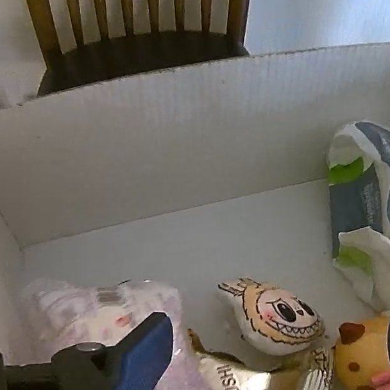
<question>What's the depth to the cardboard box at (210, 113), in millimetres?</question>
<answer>240mm</answer>
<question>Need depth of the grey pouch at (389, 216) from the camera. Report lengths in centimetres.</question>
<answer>21.8cm</answer>
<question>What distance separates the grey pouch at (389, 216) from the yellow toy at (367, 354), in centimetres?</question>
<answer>6.7cm</answer>
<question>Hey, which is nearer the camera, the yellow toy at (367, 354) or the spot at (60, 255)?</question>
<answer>The yellow toy at (367, 354)</answer>
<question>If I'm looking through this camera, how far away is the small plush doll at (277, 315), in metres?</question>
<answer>0.217m</answer>
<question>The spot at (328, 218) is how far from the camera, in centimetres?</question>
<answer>29.3cm</answer>
